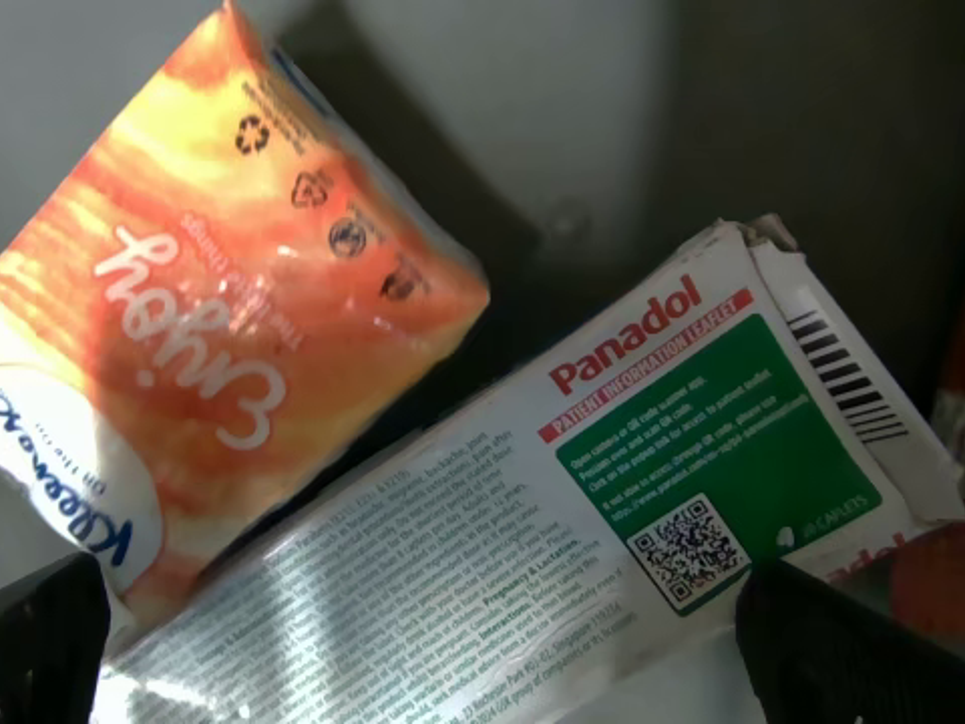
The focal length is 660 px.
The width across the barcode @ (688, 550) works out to 0.5 inches.
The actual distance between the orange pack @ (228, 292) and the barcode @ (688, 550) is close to 2.8 inches.
